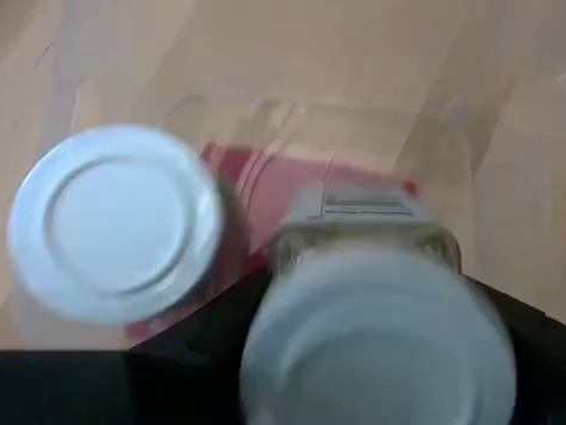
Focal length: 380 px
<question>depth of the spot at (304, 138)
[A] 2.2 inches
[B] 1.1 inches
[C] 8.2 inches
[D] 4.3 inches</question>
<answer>[C] 8.2 inches</answer>
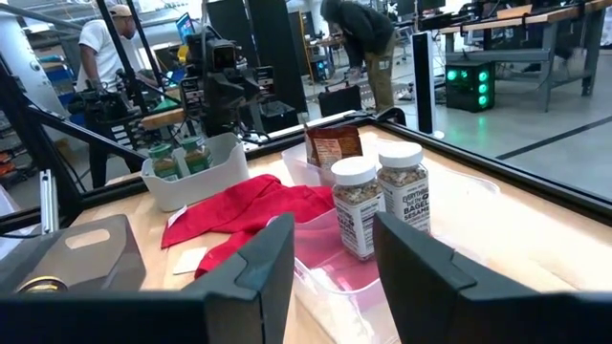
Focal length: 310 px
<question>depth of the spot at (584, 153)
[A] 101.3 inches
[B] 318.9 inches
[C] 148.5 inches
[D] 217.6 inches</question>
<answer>[A] 101.3 inches</answer>
